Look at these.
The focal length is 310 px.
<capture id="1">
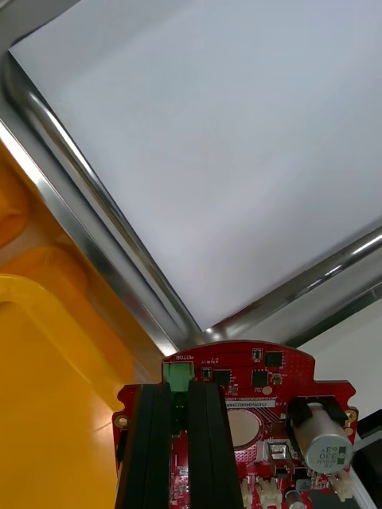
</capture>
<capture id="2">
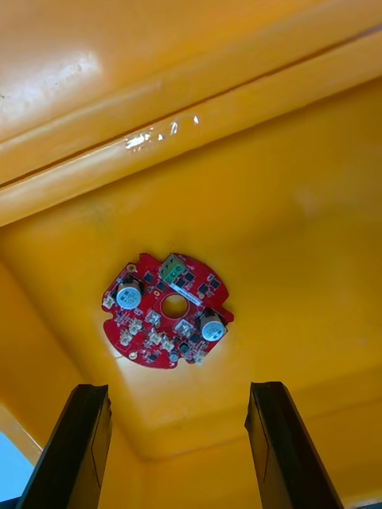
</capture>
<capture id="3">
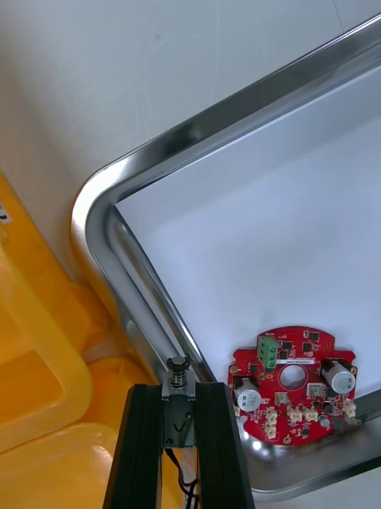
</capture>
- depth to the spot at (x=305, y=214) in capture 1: 21 cm
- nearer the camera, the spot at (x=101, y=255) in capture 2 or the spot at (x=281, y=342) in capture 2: the spot at (x=101, y=255) in capture 2
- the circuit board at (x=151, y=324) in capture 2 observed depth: 23 cm
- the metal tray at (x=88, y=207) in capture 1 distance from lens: 19 cm
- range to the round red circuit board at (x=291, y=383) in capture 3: 22 cm
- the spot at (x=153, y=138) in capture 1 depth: 19 cm
